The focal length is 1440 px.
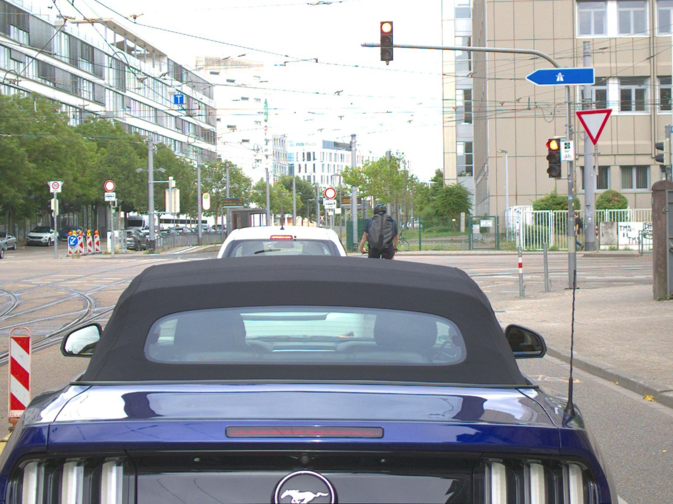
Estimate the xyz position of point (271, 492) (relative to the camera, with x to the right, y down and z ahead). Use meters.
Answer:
(-0.17, 0.61, 3.69)

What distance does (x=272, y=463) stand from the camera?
11.7 ft

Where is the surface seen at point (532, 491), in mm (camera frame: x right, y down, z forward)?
(502, 608, 3688)

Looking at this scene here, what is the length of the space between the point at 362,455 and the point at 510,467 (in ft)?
1.23

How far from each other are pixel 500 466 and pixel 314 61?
30440 millimetres

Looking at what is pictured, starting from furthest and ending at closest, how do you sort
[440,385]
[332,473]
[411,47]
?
1. [411,47]
2. [440,385]
3. [332,473]

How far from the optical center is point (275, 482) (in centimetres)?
360

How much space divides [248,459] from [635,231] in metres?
66.8

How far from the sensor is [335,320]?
15.1 feet

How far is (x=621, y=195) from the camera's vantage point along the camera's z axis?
7378 cm

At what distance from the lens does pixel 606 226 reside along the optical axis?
6877cm

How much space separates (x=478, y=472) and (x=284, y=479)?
50 centimetres

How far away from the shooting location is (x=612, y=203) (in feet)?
243

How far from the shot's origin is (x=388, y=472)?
11.6ft

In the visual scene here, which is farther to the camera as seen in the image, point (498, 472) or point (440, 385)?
point (440, 385)

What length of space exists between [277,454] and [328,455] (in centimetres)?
15

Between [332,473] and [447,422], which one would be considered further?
[447,422]

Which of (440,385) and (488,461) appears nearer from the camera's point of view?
(488,461)

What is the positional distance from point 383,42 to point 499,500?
26417 millimetres

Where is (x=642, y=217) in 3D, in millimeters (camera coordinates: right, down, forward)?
(14726, -1651, 69174)

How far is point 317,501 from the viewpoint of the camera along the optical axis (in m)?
3.55

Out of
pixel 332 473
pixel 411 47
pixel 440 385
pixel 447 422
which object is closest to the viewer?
pixel 332 473

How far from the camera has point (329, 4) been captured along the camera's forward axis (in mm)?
27326
